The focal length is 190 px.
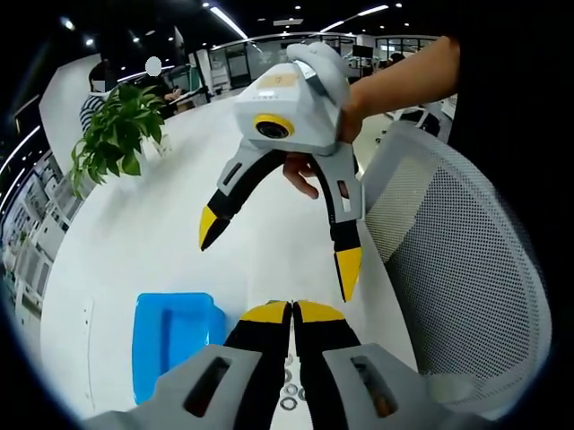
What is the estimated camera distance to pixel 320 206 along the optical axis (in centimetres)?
32.5

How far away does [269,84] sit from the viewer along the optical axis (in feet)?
0.320

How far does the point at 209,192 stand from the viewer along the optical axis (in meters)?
0.391

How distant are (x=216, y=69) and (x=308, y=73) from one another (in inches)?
247.40

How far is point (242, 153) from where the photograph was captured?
17.1 centimetres

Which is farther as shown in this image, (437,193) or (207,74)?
(207,74)

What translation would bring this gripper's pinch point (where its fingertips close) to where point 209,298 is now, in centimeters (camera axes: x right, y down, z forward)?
(-9.1, 3.1, 6.2)

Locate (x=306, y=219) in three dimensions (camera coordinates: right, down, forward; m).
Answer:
(0.025, 0.007, 0.307)

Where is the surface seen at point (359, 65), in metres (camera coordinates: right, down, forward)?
(1.826, -4.010, 3.627)

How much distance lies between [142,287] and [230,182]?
26.4cm

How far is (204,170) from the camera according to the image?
1.513 feet

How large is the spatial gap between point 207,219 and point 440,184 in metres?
0.286

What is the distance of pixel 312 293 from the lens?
0.223 metres

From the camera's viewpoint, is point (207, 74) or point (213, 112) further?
point (207, 74)

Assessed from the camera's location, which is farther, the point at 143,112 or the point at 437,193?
the point at 143,112

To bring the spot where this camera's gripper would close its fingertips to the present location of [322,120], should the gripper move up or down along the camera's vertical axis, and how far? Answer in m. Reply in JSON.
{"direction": "up", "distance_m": 0.119}

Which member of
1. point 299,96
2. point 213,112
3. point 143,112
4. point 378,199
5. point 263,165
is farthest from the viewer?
point 213,112

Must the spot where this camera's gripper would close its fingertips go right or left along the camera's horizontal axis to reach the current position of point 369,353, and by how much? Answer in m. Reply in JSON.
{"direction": "right", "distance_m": 0.024}

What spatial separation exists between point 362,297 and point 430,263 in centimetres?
10.5

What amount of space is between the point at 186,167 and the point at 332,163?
49.6 cm

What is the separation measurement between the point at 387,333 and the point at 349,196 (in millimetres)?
172

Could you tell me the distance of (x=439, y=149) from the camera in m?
0.183

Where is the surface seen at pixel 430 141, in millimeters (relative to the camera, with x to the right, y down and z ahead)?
(192, -103, 192)

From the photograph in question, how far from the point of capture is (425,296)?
19.2 cm

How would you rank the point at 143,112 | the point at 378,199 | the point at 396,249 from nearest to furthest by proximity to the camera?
the point at 396,249 → the point at 378,199 → the point at 143,112

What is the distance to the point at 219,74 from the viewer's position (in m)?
4.241

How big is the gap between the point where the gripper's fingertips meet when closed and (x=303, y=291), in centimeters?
11.8
